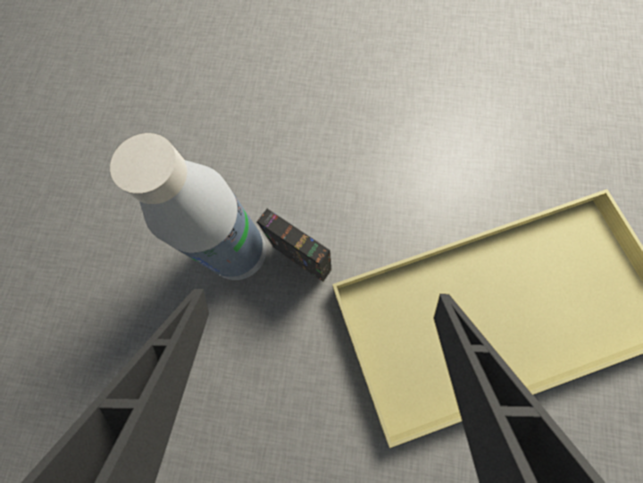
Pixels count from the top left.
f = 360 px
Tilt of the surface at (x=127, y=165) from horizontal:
0°
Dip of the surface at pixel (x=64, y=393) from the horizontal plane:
0°
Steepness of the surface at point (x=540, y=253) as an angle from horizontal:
0°
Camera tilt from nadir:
16°
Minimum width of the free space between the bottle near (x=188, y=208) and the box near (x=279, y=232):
6 mm
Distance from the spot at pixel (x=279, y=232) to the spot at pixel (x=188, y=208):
74 mm
